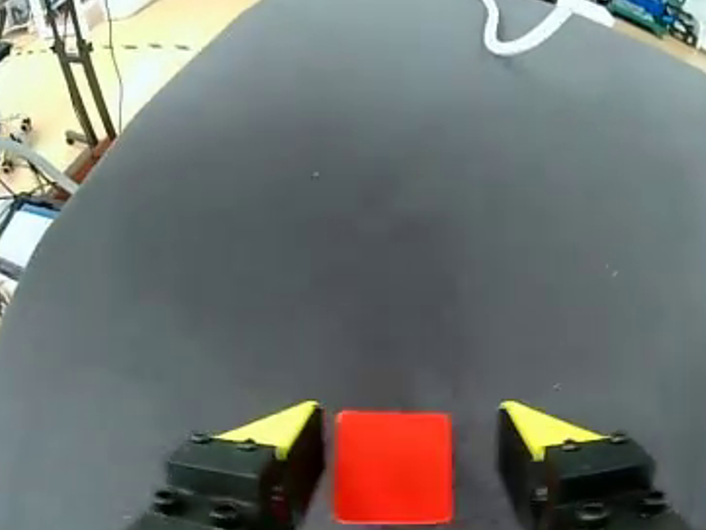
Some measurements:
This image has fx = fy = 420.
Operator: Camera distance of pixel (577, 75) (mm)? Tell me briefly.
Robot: Measured from the camera, pixel (577, 75) is 267 mm away.
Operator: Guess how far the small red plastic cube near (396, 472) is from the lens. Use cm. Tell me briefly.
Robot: From the lens, the small red plastic cube near (396, 472) is about 10 cm away.
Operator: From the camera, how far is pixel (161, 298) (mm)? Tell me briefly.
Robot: Along the camera's viewing axis, pixel (161, 298) is 153 mm out.
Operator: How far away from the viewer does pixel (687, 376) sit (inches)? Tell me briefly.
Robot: The z-distance from the camera to pixel (687, 376) is 5 in.
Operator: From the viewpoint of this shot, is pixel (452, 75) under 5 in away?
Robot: nope
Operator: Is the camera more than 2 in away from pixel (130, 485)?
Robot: yep
